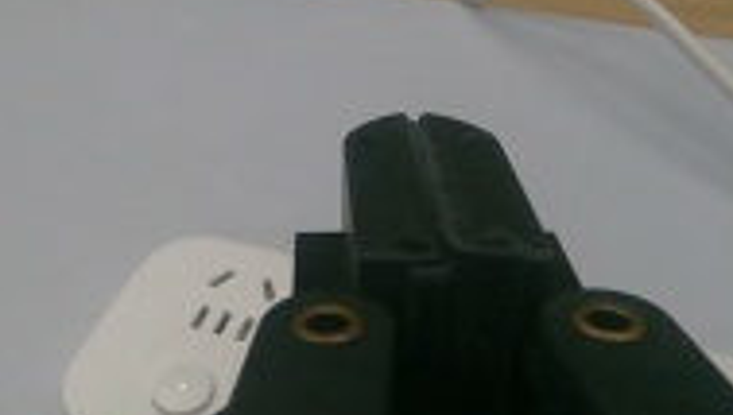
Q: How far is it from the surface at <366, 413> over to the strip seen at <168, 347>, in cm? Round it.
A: 16
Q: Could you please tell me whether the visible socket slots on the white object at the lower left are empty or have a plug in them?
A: Empty
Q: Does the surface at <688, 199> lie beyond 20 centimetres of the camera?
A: yes
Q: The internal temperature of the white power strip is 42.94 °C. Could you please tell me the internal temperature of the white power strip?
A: 42.94 °C
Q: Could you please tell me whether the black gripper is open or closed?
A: The gripper appears to be closed.
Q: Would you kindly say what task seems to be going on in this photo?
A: Unclear; possibly approaching a power strip
